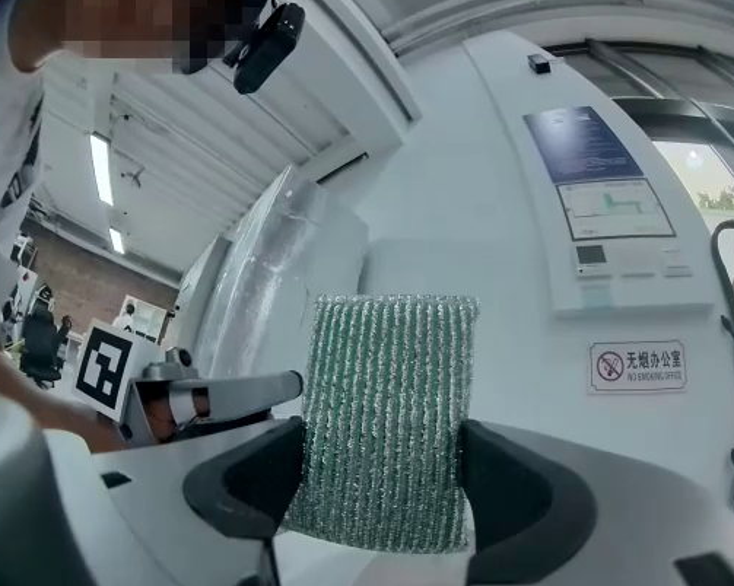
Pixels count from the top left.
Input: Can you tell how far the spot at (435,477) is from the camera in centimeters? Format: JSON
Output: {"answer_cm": 6.7}
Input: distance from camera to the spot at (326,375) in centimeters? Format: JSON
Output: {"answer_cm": 9.6}
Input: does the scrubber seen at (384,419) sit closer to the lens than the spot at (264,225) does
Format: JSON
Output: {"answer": true}
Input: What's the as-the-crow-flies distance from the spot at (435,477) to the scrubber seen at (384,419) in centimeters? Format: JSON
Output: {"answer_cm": 3.2}
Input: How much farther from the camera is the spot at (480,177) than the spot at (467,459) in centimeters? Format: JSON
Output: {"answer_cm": 65.3}
